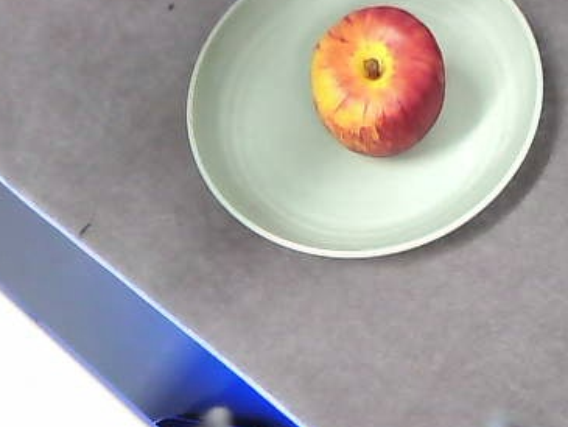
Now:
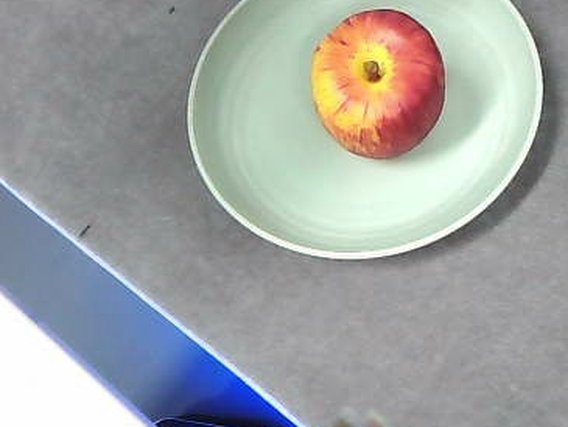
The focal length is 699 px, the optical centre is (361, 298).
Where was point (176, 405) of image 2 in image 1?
[177, 404]
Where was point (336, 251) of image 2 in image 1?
[336, 250]
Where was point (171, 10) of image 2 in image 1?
[171, 7]
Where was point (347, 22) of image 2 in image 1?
[347, 19]
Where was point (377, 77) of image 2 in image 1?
[377, 74]
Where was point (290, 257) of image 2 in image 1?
[290, 256]
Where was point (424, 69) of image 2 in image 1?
[424, 67]
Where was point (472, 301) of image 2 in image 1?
[472, 300]
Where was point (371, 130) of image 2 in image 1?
[371, 128]
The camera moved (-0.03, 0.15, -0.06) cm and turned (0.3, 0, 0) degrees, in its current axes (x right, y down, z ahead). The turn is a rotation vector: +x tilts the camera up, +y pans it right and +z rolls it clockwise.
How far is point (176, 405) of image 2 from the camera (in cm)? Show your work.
Same point in image 1: (177, 404)
Lens distortion: small
With the camera's turn undone = (177, 404) rotated by (-0.3, 0, 0) degrees = (177, 408)
Parallax in y = 408 − 405 = 3 px, too small to triangulate
Estimated depth ≈ 114.1 cm
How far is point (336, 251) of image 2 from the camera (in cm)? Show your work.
Same point in image 1: (336, 250)
Lens distortion: small
With the camera's turn undone = (336, 250) rotated by (-0.3, 0, 0) degrees = (336, 254)
Parallax in y = 254 − 251 = 3 px, too small to triangulate
Estimated depth ≈ 37.7 cm
